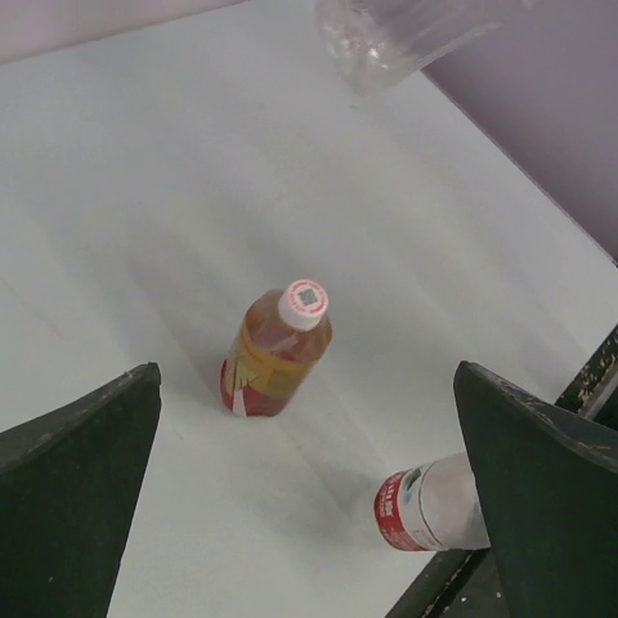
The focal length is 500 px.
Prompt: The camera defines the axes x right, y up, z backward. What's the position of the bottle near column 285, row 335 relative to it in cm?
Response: (-2.0, -1.6, -35.3)

